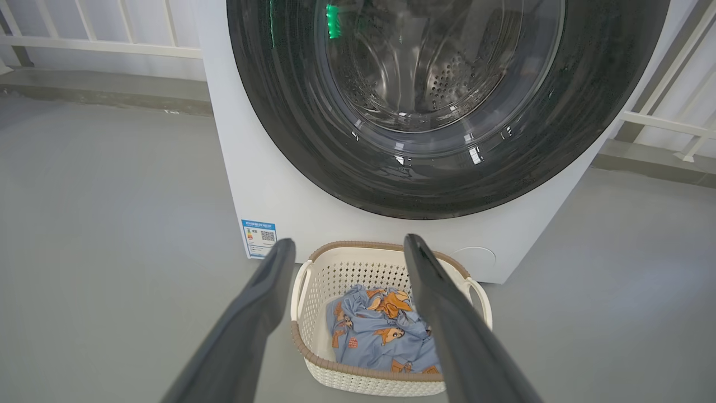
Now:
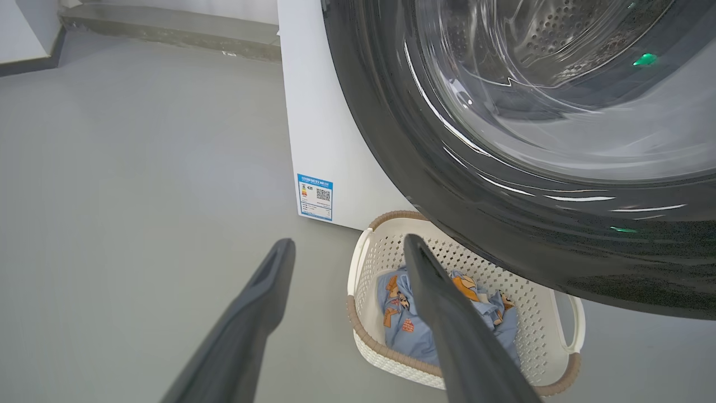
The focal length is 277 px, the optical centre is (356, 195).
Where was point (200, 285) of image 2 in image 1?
[151, 339]
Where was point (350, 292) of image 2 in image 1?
[293, 318]
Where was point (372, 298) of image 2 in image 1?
[323, 324]
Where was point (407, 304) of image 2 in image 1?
[351, 324]
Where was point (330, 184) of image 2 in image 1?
[272, 226]
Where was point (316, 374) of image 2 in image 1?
out of view
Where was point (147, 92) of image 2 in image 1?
[86, 154]
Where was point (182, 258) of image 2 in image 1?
[130, 315]
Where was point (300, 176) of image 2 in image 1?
[244, 221]
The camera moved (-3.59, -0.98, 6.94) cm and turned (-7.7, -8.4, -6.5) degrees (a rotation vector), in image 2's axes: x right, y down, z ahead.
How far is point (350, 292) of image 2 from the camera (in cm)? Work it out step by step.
In image 1: (293, 318)
Lens distortion: small
With the camera's turn undone = (293, 318) rotated by (7.7, 8.4, 6.5) degrees = (326, 268)
Shift in x = 326 - 350 = -24 px
Pixels from centre = 326 - 356 = -30 px
Depth = (focal length · move right - pixels from centre · move ahead) / shift = (277 · (-3.59) - (-30) · 6.94) / (-24) = (-994.43 - (-208.2)) / (-24) = -786.23 / (-24) = 32.8 cm
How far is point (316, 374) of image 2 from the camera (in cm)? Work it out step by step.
In image 1: out of view, so can't triangulate
Depth by eye ≈ 38.6 cm
